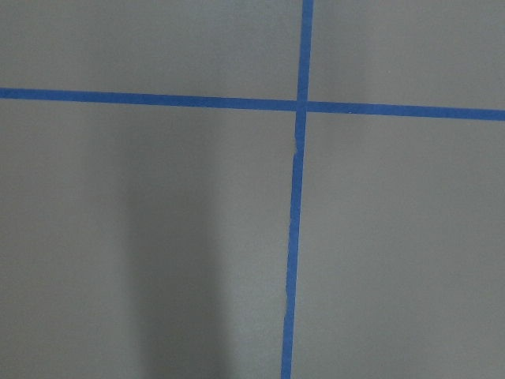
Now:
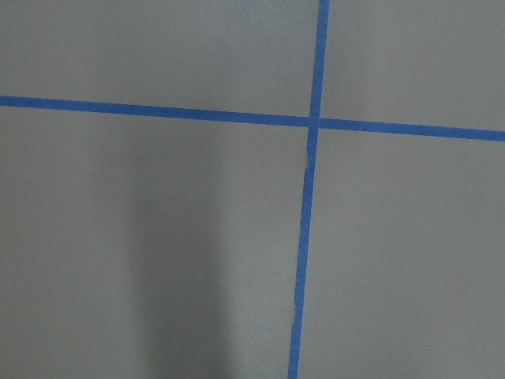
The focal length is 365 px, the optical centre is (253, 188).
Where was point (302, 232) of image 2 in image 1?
[292, 220]
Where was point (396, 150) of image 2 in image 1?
[388, 132]
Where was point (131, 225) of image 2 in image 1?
[116, 217]
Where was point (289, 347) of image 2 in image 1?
[281, 338]
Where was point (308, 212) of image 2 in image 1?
[298, 200]
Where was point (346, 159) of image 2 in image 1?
[336, 143]
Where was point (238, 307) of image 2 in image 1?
[228, 298]
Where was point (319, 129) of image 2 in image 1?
[307, 113]
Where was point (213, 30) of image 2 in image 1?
[194, 11]
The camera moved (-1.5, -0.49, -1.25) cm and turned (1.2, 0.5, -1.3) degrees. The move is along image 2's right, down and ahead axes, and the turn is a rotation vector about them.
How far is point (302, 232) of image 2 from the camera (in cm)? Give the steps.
In image 1: (292, 220)
Lens distortion: small
Without the rotation = (292, 220) rotated by (-1.2, -0.5, 1.3) degrees = (288, 229)
Parallax in x = 288 − 302 = -14 px
Pixels from centre = 288 − 253 = 35 px
Depth = (focal length × move right − pixels from centre × move ahead) / parallax = (365 × (-1.5) − 35 × (-1.25)) / (-14) = (-547.5 − (-43.75)) / (-14) = -503.75 / (-14) = 36.0 cm
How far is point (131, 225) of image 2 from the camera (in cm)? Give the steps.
In image 1: (116, 217)
Lens distortion: small
Without the rotation = (116, 217) rotated by (-1.2, -0.5, 1.3) degrees = (111, 222)
Parallax in x = 111 − 131 = -20 px
Pixels from centre = 111 − 253 = -142 px
Depth = (focal length × move right − pixels from centre × move ahead) / parallax = (365 × (-1.5) − (-142) × (-1.25)) / (-20) = (-547.5 − 177.5) / (-20) = -725 / (-20) = 36.2 cm
